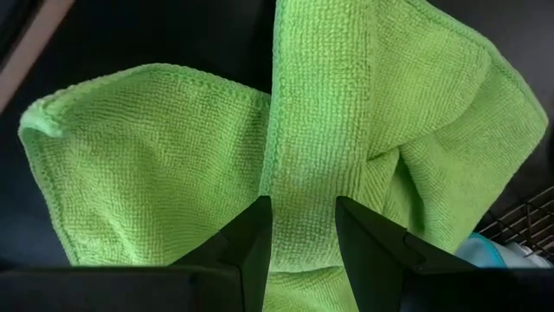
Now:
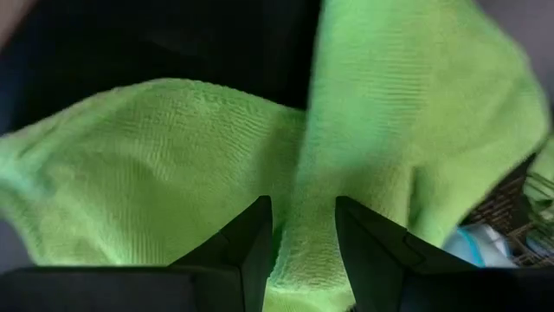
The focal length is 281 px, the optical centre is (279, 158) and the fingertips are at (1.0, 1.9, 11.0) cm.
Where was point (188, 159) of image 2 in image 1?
[184, 141]
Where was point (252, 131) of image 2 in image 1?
[236, 115]
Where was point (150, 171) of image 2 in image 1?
[152, 151]
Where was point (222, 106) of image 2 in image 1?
[208, 91]
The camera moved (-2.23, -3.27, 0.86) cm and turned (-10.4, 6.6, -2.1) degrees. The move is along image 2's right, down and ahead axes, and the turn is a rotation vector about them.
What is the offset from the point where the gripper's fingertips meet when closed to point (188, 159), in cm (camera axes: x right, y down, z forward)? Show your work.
In image 1: (184, 141)
Lens distortion: small
With the camera's turn undone = (184, 141) rotated by (10.4, -6.6, 2.1) degrees = (144, 82)
Shift in y = 82 − 159 = -77 px
Pixels from centre = 82 − 158 = -76 px
Depth = (focal length × move down − pixels from centre × move ahead) / shift = (281 × (-3.27) − (-76) × 0.86) / (-77) = (-918.87 − (-65.36)) / (-77) = -853.51 / (-77) = 11.1 cm
Right of the camera = (x − centre x) × depth / focal length = (188 − 279) × 11.1 / 281 = -3.6 cm
Down from the camera = (y − centre y) × depth / focal length = (159 − 158) × 11.1 / 281 = 0.0 cm
Offset = (right, down, depth) − fingertips = (-3.6, 0.0, 11.1) − (1.0, 1.9, 11.0) = (-4.6, -1.9, 0.1) cm
Between the fingers? maybe
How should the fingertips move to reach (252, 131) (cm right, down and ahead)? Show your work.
In image 1: (236, 115)
Lens distortion: small
With the camera's turn undone = (236, 115) rotated by (10.4, -6.6, 2.1) degrees = (202, 56)
Shift in y = 56 − 131 = -75 px
Pixels from centre = 56 − 158 = -102 px
Depth = (focal length × move down − pixels from centre × move ahead) / shift = (281 × (-3.27) − (-102) × 0.86) / (-75) = (-918.87 − (-87.72)) / (-75) = -831.15 / (-75) = 11.1 cm
Right of the camera = (x − centre x) × depth / focal length = (252 − 279) × 11.1 / 281 = -1.1 cm
Down from the camera = (y − centre y) × depth / focal length = (131 − 158) × 11.1 / 281 = -1.1 cm
Offset = (right, down, depth) − fingertips = (-1.1, -1.1, 11.1) − (1.0, 1.9, 11.0) = (-2.1, -3.0, 0.1) cm
Between the fingers? no
